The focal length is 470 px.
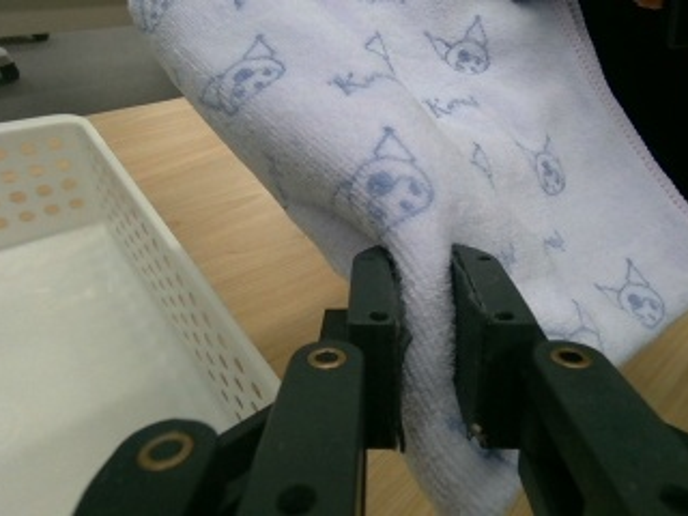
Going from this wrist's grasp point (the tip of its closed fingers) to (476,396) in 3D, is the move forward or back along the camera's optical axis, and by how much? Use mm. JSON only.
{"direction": "back", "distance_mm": 31}

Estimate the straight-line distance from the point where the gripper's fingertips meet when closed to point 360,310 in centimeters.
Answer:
3.4

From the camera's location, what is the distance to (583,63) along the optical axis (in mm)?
201

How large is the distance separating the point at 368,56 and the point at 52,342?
0.250 m

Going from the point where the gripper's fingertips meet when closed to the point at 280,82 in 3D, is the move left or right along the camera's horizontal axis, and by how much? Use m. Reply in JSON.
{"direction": "left", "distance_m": 0.034}

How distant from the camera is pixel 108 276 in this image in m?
0.321

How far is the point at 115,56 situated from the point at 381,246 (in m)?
2.015

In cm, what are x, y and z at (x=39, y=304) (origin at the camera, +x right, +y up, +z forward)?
(-18.8, -2.9, 29.8)

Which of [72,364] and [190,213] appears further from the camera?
[190,213]

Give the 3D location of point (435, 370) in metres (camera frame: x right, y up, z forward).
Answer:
(0.019, -0.023, 0.093)

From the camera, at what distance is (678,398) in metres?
0.299

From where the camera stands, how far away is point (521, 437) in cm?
7.8

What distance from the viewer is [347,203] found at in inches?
4.30

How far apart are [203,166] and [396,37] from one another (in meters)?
0.289

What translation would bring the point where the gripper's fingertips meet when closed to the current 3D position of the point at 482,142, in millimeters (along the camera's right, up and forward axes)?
(33, 49, 56)

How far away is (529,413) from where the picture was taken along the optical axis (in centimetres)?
7.5

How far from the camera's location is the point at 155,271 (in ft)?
0.911

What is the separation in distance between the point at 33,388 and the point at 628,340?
0.290 m

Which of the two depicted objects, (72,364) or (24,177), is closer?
(72,364)

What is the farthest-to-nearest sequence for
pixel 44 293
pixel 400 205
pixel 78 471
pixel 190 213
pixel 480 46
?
1. pixel 190 213
2. pixel 44 293
3. pixel 78 471
4. pixel 480 46
5. pixel 400 205

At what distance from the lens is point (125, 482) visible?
0.172 feet

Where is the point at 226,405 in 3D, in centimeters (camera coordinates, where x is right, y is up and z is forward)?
(-6.1, -7.8, 24.9)

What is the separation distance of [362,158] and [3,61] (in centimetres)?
185.7

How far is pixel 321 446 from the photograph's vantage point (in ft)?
0.177

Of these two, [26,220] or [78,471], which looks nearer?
[78,471]

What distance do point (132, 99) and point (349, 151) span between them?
1707mm

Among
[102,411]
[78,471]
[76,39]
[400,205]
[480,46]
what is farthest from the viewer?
[76,39]
